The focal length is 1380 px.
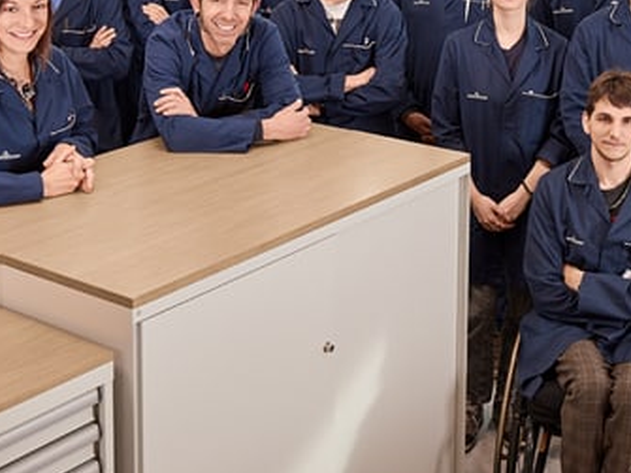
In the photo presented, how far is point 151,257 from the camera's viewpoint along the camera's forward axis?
2.48m

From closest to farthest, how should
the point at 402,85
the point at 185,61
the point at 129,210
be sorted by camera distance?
the point at 129,210 → the point at 185,61 → the point at 402,85

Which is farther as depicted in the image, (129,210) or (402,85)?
(402,85)

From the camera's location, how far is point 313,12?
4177 mm

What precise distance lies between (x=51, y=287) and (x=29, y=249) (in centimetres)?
15

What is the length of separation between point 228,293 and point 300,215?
0.30 metres

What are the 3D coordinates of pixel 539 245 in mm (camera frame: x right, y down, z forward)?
(533, 23, 3252)

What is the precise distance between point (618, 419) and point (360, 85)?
1.44 m

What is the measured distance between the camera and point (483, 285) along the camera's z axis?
3.89 meters

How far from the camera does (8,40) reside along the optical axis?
2.93 meters

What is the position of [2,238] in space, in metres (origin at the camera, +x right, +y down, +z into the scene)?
(-0.58, 0.00, 2.59)

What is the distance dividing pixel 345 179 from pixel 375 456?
0.61 metres

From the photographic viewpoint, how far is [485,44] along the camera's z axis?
381 centimetres

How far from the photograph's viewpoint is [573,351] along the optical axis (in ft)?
10.4

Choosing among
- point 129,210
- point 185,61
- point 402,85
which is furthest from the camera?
point 402,85

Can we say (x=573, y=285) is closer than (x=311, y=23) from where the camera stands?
Yes

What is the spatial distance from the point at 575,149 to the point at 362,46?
2.58 feet

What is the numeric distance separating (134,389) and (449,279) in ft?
3.59

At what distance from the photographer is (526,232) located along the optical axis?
367 cm

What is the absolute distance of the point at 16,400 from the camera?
212 cm

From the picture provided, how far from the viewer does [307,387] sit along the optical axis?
273 centimetres

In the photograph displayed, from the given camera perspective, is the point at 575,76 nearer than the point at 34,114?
No

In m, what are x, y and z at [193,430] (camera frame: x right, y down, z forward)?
(-0.22, 0.34, 2.46)
